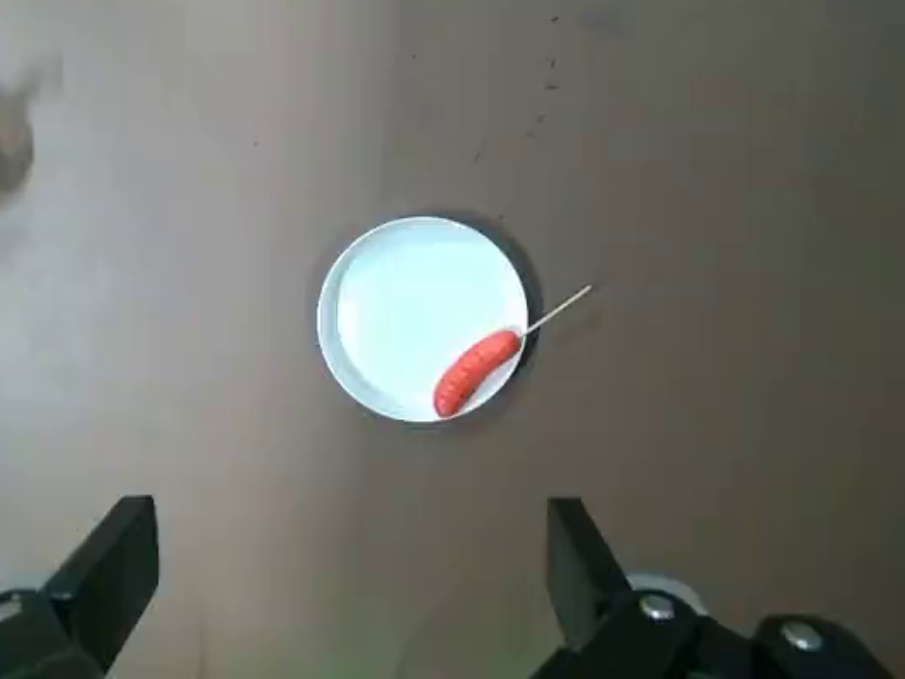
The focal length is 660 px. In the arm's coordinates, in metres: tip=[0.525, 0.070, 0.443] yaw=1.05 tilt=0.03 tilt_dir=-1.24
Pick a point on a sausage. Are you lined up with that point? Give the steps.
Sausage: at (495, 350)
Where the gripper would land: (394, 266)
Gap right in the picture ≈ 0.086 m
Gap up in the picture ≈ -0.070 m
Picture right, in the arm's axes = (cos(yaw), sin(yaw)) = (cos(1.05), sin(1.05)) = (0.498, 0.867)
Picture up, in the arm's axes = (-sin(yaw), cos(yaw)) = (-0.867, 0.498)
Move = gap right * picture right + gap up * picture up = 0.086 * (0.498, 0.867) + (-0.070) * (-0.867, 0.498) = (0.104, 0.040) m
Target = tip + move = (0.525, 0.070) + (0.104, 0.040) = (0.629, 0.110) m
Distance to move = sqrt(0.104^2 + 0.040^2) = 0.111 m
Lined up (within 0.02 m)? 0.111 >= 0.02, so no
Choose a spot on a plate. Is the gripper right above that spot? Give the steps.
Plate: at (421, 285)
Where the gripper would land: (394, 266)
Gap right in the picture ≈ 0.025 m
Gap up in the picture ≈ -0.017 m
Picture right, in the arm's axes = (cos(yaw), sin(yaw)) = (cos(1.05), sin(1.05)) = (0.498, 0.867)
Picture up, in the arm's axes = (-sin(yaw), cos(yaw)) = (-0.867, 0.498)
Move = gap right * picture right + gap up * picture up = 0.025 * (0.498, 0.867) + (-0.017) * (-0.867, 0.498) = (0.027, 0.013) m
Target = tip + move = (0.525, 0.070) + (0.027, 0.013) = (0.552, 0.083) m
Distance to move = sqrt(0.027^2 + 0.013^2) = 0.030 m
Lined up (within 0.02 m)? 0.030 >= 0.02, so no
